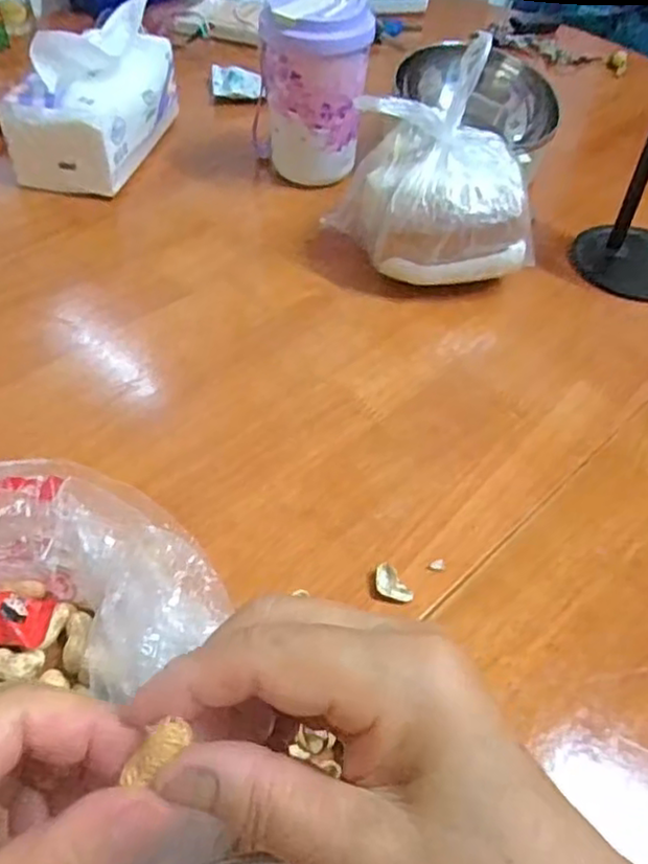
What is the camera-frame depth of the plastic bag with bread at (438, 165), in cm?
48.9
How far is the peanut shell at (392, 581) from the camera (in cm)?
35.1
